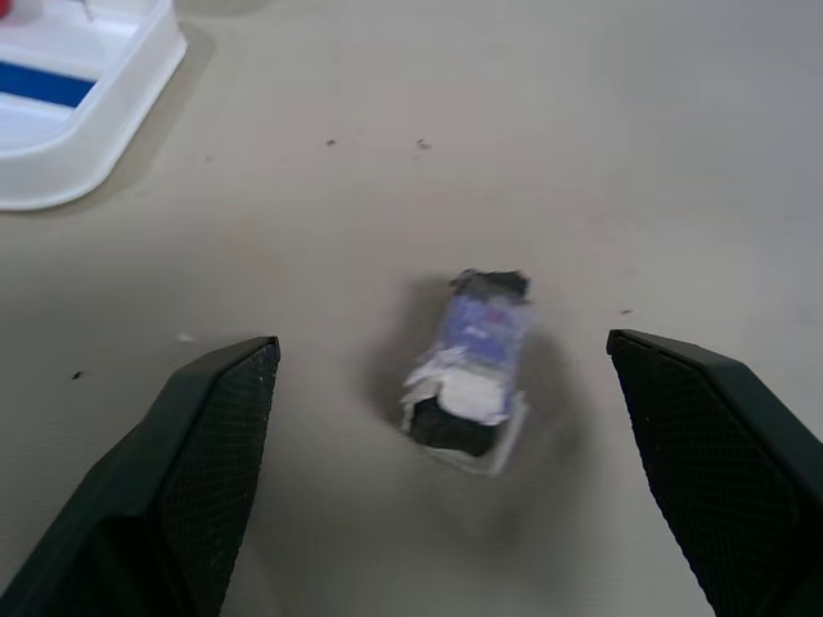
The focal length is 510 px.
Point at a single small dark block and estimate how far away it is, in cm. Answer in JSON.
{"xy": [468, 366], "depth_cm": 9.1}
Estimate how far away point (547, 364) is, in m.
0.115
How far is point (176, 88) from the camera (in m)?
0.150
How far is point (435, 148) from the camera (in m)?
0.154
